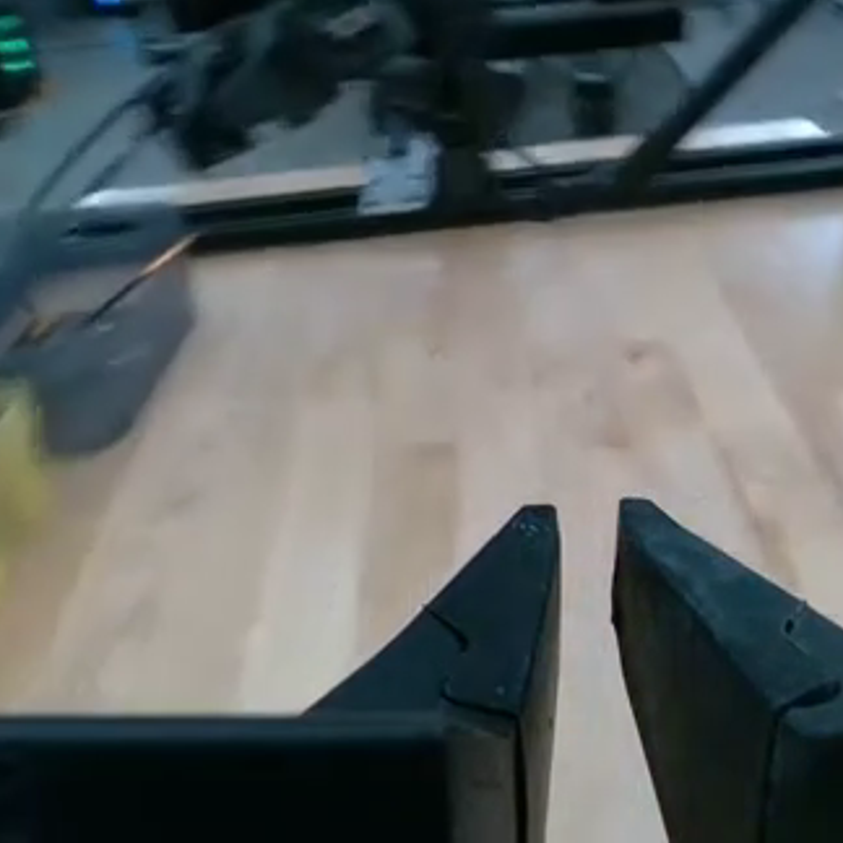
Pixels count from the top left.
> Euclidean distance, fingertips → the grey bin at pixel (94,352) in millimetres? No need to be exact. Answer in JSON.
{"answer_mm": 432}
